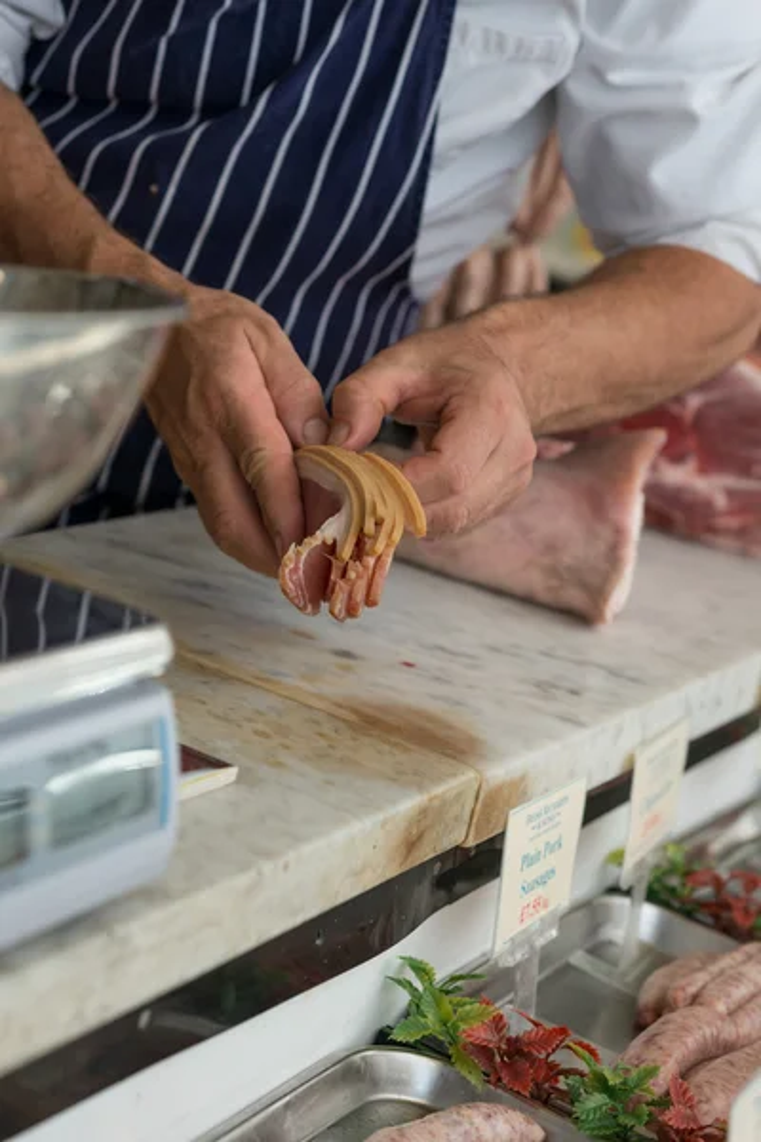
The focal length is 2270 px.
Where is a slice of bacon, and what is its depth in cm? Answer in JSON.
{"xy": [351, 533], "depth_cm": 153.6}
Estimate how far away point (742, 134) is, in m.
2.032
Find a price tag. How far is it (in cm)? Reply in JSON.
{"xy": [539, 861], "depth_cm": 158.8}
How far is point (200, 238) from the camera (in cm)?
204.5
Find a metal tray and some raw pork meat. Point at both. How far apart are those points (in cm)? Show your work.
Metal tray: pixel (596, 967), depth ≈ 179.1 cm
Raw pork meat: pixel (560, 530), depth ≈ 196.1 cm
Gap across the image ≈ 34.8 cm
Depth gap = 196.1 - 179.1 = 17.0 cm
Straight-line distance = sqrt(gap across the image^2 + depth gap^2) = sqrt(34.8^2 + 17.0^2) = 38.7 cm
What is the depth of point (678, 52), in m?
1.996
